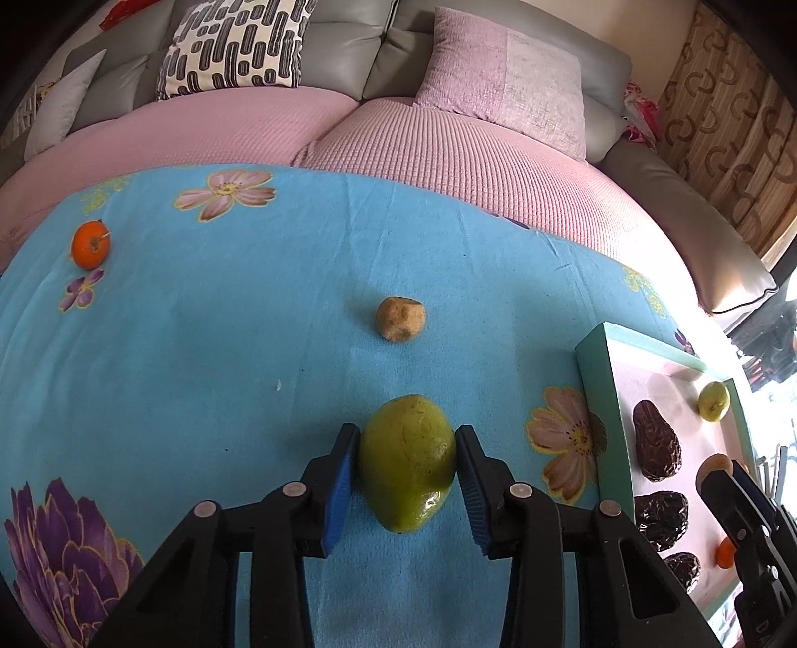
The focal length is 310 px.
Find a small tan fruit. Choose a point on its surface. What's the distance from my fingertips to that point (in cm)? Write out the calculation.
Where the fingertips would meet: at (403, 431), depth ≈ 13.1 cm
Small tan fruit: at (399, 316), depth ≈ 14.7 cm
Forward = object depth - fingertip depth = 14.7 - 13.1 = 1.6 cm
Right of the fingertips ≈ -0.2 cm
Down from the fingertips ≈ -5.2 cm
Straight-line distance = √(forward² + right² + down²) = √(1.6² + (-0.2)² + (-5.2)²) = 5.4 cm
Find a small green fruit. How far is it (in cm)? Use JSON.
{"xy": [408, 446], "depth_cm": 10.0}
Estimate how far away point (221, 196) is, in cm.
19.0
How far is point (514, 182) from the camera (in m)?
0.321
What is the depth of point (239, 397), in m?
0.123
